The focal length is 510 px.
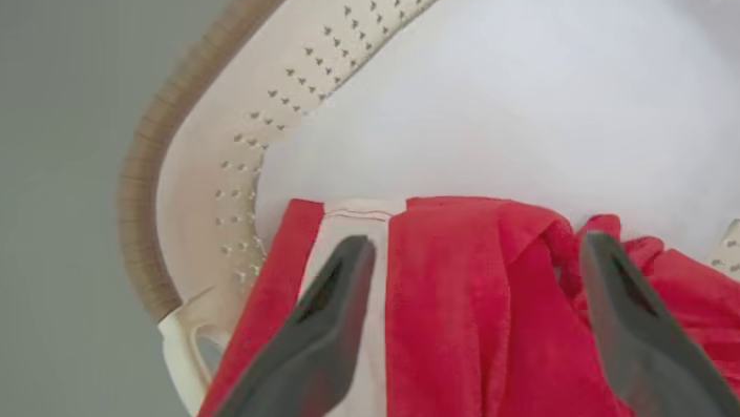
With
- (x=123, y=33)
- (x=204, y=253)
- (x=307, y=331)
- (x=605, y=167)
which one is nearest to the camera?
(x=307, y=331)

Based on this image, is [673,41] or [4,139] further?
[4,139]

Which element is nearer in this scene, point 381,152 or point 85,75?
point 381,152

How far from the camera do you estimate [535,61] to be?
278 mm

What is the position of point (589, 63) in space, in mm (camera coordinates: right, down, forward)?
(123, -82, 271)

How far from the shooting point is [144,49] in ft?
1.20

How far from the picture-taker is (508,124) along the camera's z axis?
28.3cm

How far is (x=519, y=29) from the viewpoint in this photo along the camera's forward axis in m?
0.28

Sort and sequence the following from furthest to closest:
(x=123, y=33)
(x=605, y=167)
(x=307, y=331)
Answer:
(x=123, y=33) > (x=605, y=167) > (x=307, y=331)

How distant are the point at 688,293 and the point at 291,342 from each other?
18.0 centimetres

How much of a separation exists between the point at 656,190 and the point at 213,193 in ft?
0.75

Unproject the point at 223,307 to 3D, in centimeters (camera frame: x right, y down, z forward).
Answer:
(-6.1, 4.2, 23.1)

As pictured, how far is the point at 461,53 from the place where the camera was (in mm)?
286

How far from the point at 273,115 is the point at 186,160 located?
0.05m

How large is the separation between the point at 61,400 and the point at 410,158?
299 millimetres

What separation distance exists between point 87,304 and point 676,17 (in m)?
0.41

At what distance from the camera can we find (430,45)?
0.944 feet

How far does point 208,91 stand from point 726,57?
254mm

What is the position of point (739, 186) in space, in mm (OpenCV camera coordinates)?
(199, -12, 245)

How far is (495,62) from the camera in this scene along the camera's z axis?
0.928 ft

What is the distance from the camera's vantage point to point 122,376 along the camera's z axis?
38.1 centimetres

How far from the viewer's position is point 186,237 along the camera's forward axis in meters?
0.23

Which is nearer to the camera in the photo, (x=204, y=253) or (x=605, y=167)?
(x=204, y=253)
